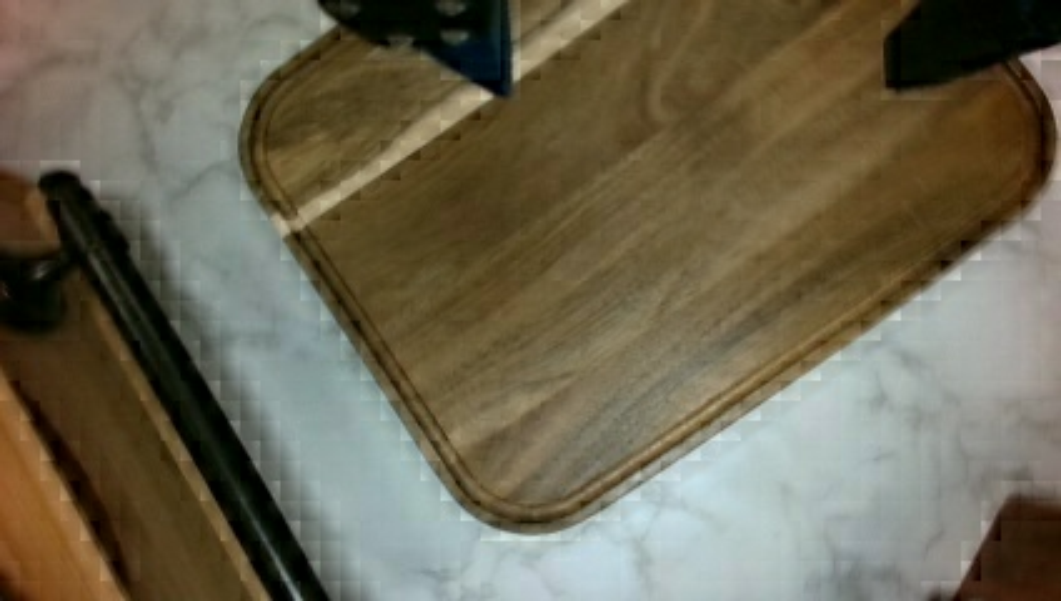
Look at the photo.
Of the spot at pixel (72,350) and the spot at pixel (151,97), the spot at pixel (72,350) is higher.
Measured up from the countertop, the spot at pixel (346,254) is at 0.015 metres.
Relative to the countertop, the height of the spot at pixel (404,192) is 0.016 metres.
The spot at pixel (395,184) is 0.016 metres above the countertop.
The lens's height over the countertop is 0.435 metres.
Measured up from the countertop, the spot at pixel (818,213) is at 0.017 metres.
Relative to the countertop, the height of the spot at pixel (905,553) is 0.000 metres.
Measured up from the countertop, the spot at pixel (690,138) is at 0.019 metres.
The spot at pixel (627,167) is 0.018 metres above the countertop.
